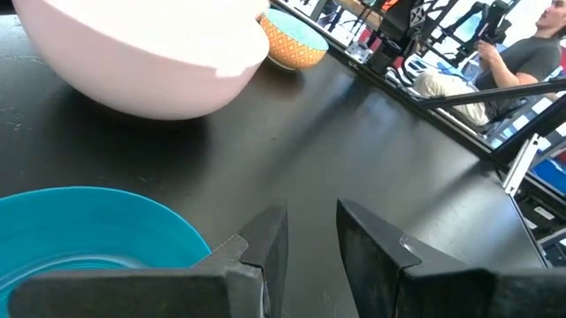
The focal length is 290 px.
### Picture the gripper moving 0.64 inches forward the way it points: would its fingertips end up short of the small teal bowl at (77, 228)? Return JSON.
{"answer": true}

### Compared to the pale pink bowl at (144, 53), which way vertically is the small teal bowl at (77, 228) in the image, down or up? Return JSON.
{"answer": "down"}

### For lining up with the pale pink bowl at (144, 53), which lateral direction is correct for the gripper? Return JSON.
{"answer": "left"}

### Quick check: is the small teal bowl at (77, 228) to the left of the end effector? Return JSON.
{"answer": true}

